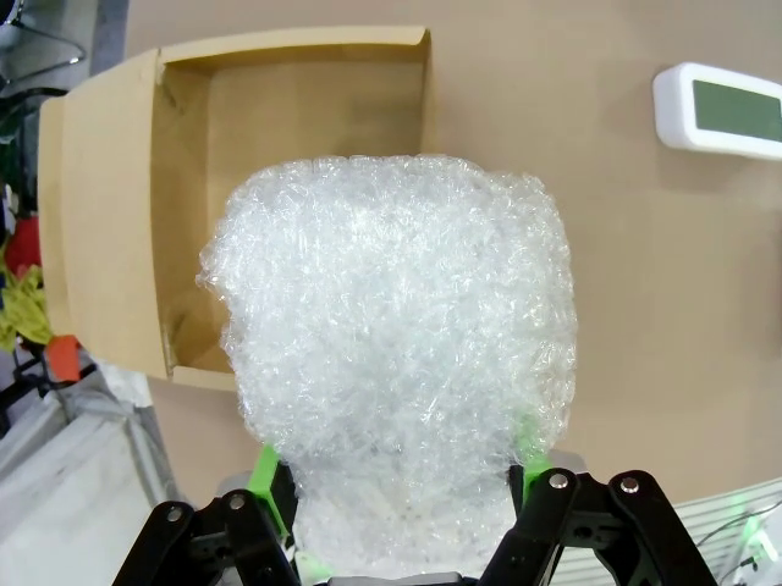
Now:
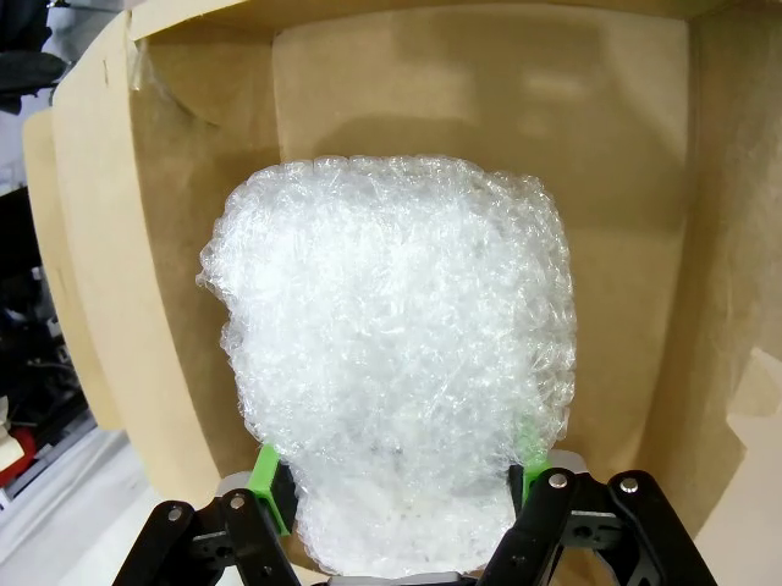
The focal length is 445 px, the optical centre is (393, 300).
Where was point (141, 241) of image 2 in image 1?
[144, 154]
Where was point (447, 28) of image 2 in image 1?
[299, 74]
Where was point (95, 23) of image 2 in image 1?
[37, 48]
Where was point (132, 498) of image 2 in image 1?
[36, 501]
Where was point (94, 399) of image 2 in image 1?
[53, 306]
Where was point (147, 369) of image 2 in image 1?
[126, 229]
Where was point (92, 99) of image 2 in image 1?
[126, 87]
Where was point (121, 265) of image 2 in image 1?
[127, 169]
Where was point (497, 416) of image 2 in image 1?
moved
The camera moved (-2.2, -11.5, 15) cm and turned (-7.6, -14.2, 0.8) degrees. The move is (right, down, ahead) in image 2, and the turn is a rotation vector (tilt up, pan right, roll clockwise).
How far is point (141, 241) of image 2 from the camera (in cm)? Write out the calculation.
In image 1: (144, 154)
Lens distortion: too large to triangulate
Depth by eye ≈ 12.9 cm
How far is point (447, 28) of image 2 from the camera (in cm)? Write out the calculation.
In image 1: (299, 74)
Lens distortion: too large to triangulate
Depth by eye ≈ 15.3 cm
